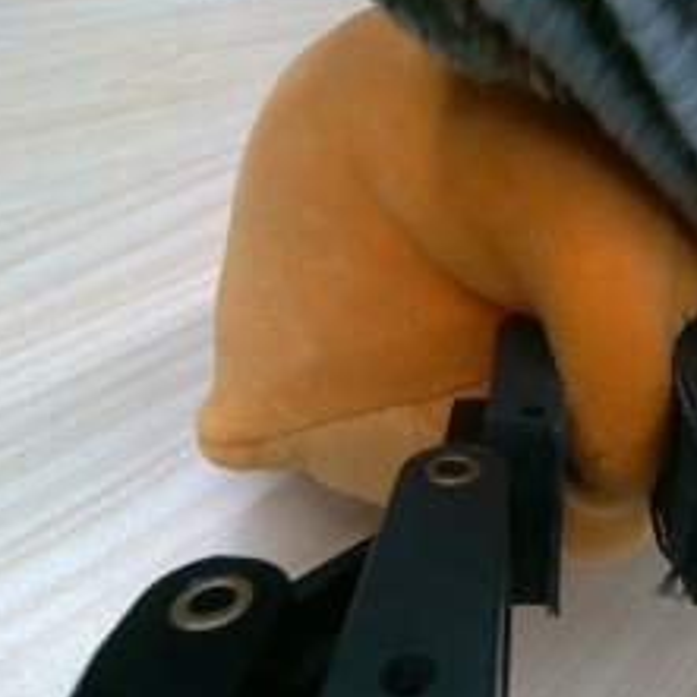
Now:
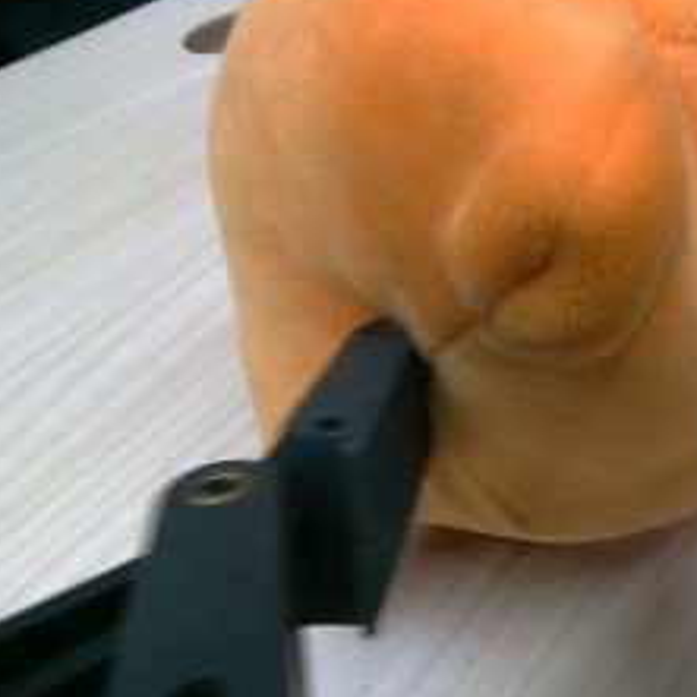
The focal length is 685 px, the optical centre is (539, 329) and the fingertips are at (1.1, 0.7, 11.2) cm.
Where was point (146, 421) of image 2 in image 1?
[66, 328]
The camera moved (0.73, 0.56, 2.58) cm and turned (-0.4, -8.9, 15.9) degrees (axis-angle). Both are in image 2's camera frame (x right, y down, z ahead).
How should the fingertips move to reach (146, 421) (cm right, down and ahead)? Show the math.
Same point in image 1: (66, 328)
Lens distortion: small
Without the rotation = (66, 328) rotated by (0.4, 8.9, -15.9) degrees = (223, 428)
Shift in x = 223 - 146 = 77 px
Pixels from centre = 223 - 539 = -316 px
Depth = (focal length · move right - pixels from centre · move ahead) / shift = (685 · 0.73 - (-316) · 2.58) / 77 = (500.05 - (-815.28)) / 77 = 1315.33 / 77 = 17.1 cm
Right of the camera = (x - centre x) · depth / focal length = (146 - 539) · 17.1 / 685 = -9.8 cm
Down from the camera = (y - centre y) · depth / focal length = (421 - 329) · 17.1 / 685 = 2.3 cm
From the fingertips = (right, down, depth) - fingertips = (-9.8, 2.3, 17.1) - (1.1, 0.7, 11.2) = (-10.9, 1.6, 5.9) cm
Between the fingers? no
